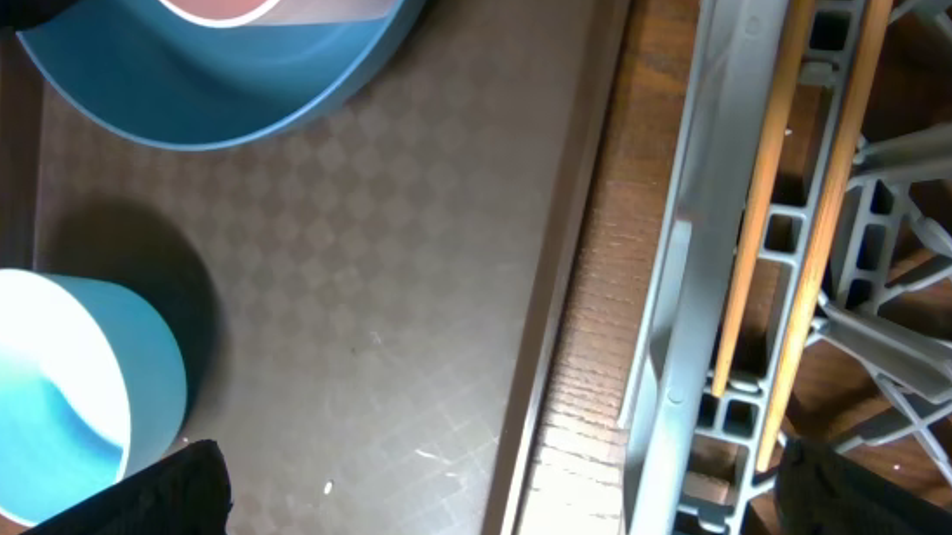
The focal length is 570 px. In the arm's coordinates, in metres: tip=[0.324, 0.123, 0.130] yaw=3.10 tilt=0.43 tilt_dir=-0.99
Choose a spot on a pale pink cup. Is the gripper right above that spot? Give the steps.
Pale pink cup: pixel (238, 6)
Going straight down, the gripper lands at: (580, 340)
Error right in the image ≈ -0.148 m
Error up in the image ≈ 0.141 m
Image right, in the arm's axes = (cos(yaw), sin(yaw)) = (cos(3.10), sin(3.10)) = (-0.999, 0.042)
Image up, in the arm's axes = (-sin(yaw), cos(yaw)) = (-0.042, -0.999)
Move = error right × image right + error up × image up = -0.148 × (-0.999, 0.042) + 0.141 × (-0.042, -0.999) = (0.142, -0.147) m
New position = tip + move = (0.324, 0.123) + (0.142, -0.147) = (0.466, -0.024) m
Distance to move = √(0.142² + (-0.147)²) = 0.204 m
Lined up (within 0.02 m)? 0.204 ≥ 0.02, so no
